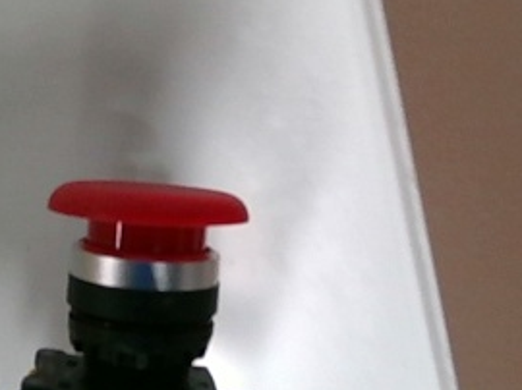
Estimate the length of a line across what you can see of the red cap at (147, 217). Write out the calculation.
True size ≈ 1.5 cm
Opposite edges: (146, 260), (149, 184)
Size in pixels = sqrt((149 - 146)^2 + (260 - 184)^2) = 76 px
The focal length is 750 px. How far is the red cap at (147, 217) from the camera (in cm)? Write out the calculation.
Depth = focal length * true size / size in pixels = 750 * 1.5 / 76 = 14.8 cm
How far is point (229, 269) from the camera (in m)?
0.224
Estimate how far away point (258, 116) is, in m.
0.226
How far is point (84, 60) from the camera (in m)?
0.224
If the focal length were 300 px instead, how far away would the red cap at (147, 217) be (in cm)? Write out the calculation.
Depth = focal length * true size / size in pixels = 300 * 1.5 / 76 = 5.9 cm
